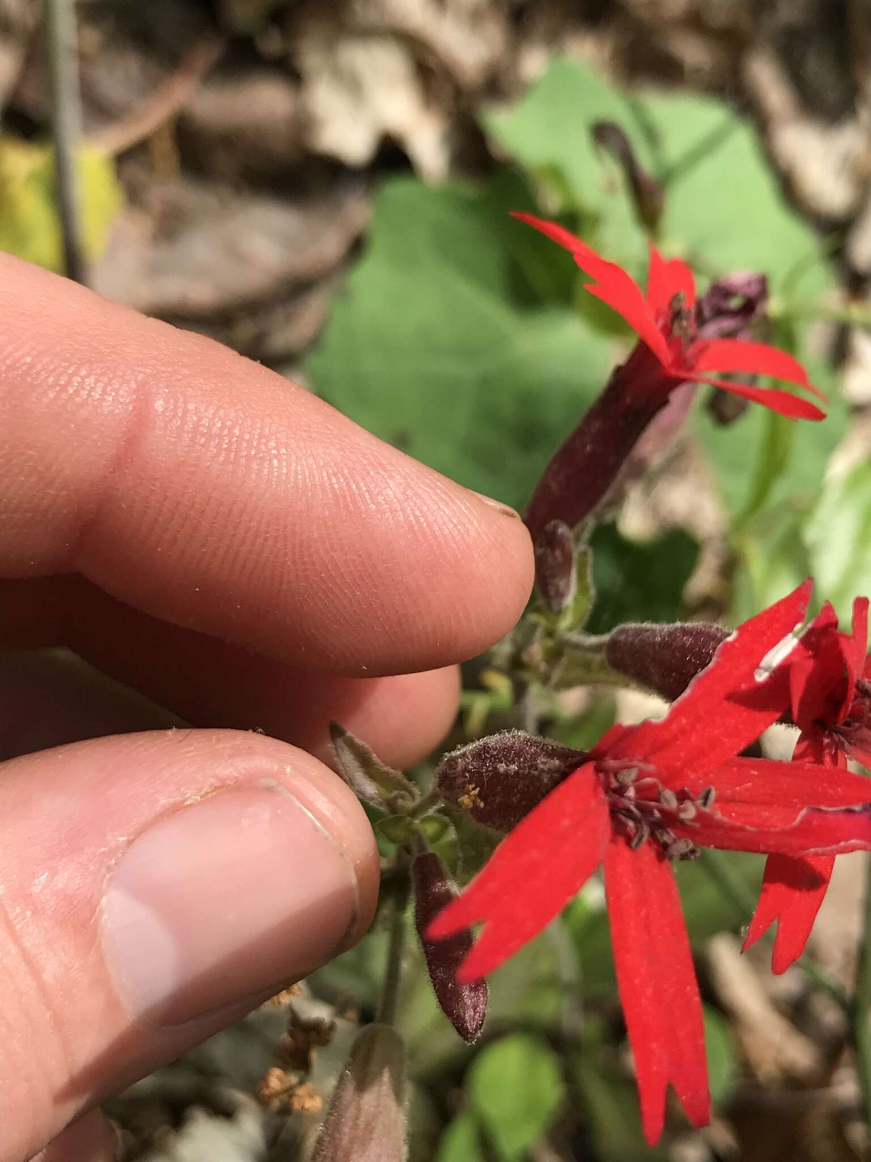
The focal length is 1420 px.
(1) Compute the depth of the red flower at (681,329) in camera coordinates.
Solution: 9.2 cm
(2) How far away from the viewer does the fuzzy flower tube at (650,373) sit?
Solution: 9.2 cm
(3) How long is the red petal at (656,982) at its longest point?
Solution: 1.5 cm
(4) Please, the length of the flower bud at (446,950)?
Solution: 1.1 cm
